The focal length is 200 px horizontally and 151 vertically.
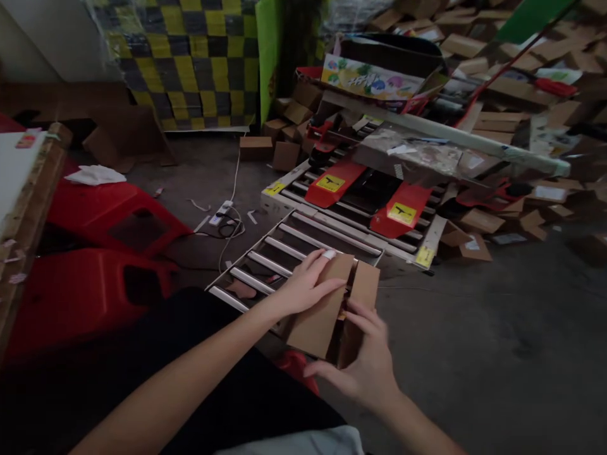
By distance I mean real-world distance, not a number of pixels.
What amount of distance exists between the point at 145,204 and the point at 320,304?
746mm

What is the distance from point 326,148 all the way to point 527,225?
4.773ft

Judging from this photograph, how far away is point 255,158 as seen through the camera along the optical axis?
137.4 centimetres

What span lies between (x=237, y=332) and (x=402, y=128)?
0.608m

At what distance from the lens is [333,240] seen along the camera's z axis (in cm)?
64.3

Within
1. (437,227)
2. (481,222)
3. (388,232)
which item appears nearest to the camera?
(388,232)

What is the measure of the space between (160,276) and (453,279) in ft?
4.766

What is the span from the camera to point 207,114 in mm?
1282

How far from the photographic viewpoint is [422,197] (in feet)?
1.851

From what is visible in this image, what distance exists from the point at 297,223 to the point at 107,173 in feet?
2.310

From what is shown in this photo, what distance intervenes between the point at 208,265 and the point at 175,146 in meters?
1.139

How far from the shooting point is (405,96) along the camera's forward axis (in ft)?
1.578

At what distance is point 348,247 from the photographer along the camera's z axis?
638 mm

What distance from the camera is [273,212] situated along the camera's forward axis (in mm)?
658

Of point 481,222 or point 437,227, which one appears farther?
point 481,222

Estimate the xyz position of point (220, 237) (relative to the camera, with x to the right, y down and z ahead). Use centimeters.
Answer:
(-46.0, 7.1, 106.1)

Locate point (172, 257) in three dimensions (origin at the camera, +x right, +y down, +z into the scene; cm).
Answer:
(-66.6, 20.3, 94.6)

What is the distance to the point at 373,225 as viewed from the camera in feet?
1.865

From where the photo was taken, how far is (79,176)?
56.3 centimetres

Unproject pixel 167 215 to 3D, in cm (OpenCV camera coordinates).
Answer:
(-58.7, -6.8, 79.7)

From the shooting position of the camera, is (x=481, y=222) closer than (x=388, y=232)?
No

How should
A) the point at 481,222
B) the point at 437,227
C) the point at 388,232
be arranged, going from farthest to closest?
the point at 481,222
the point at 437,227
the point at 388,232
